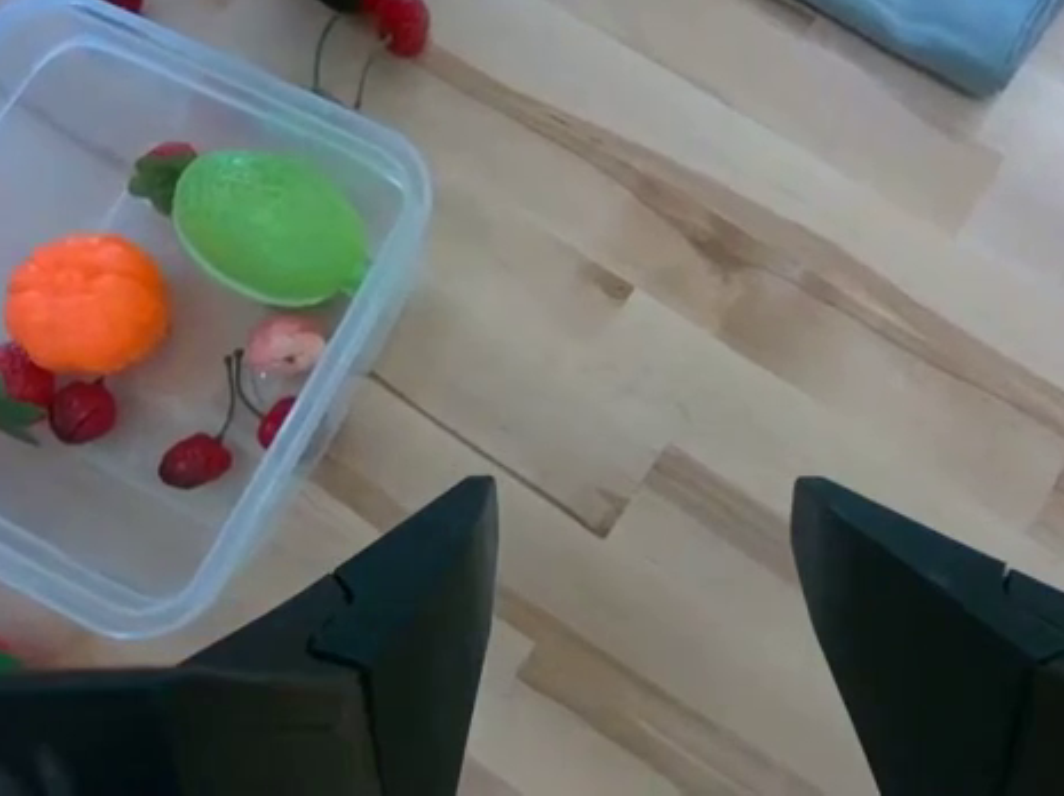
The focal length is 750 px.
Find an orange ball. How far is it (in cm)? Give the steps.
Position in the image: (85, 312)
Endpoints: (88, 234), (88, 373)
Apparent size = 373 - 234 = 139 px
Physical size ≈ 5.0 cm
Distance = focal length · physical size / apparent size = 750 · 5.0 / 139 = 27.0 cm
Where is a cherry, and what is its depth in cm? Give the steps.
Position in the image: (85, 410)
Endpoints: (83, 383), (83, 442)
Apparent size = 442 - 383 = 59 px
Physical size ≈ 2.2 cm
Distance = focal length · physical size / apparent size = 750 · 2.2 / 59 = 28.0 cm
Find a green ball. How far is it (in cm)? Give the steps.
Position in the image: (273, 234)
Endpoints: (177, 228), (364, 228)
Apparent size = 364 - 177 = 187 px
Physical size ≈ 6.5 cm
Distance = focal length · physical size / apparent size = 750 · 6.5 / 187 = 26.1 cm
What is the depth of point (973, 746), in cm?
6.7
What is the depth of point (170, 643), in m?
0.27
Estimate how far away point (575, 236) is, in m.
0.30
